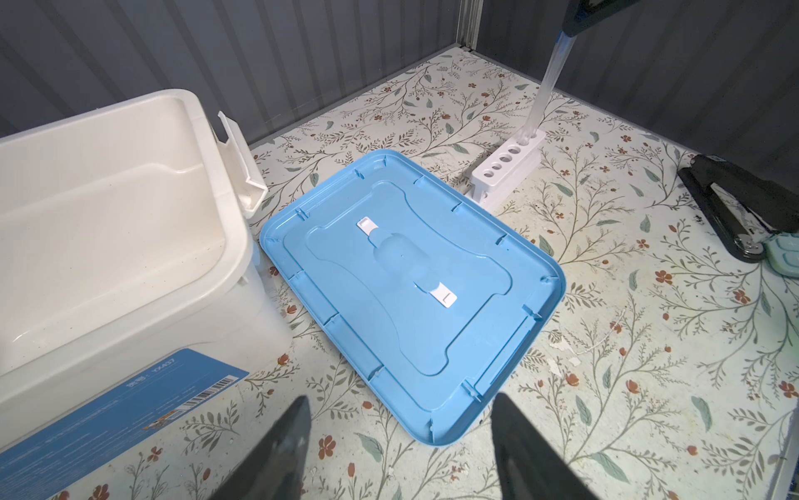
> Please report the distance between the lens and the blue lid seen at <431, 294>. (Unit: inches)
The camera is 12.9 in from the blue lid seen at <431, 294>.
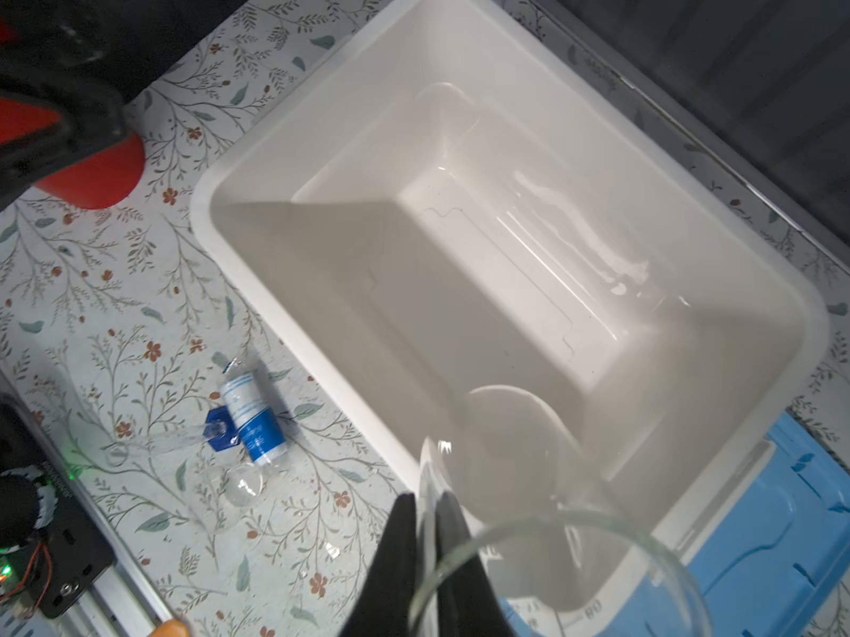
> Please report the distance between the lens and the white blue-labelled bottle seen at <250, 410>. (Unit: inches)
The camera is 13.3 in from the white blue-labelled bottle seen at <250, 410>.
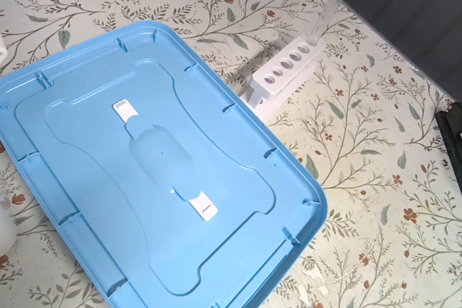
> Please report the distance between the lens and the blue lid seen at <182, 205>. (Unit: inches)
The camera is 12.3 in from the blue lid seen at <182, 205>.
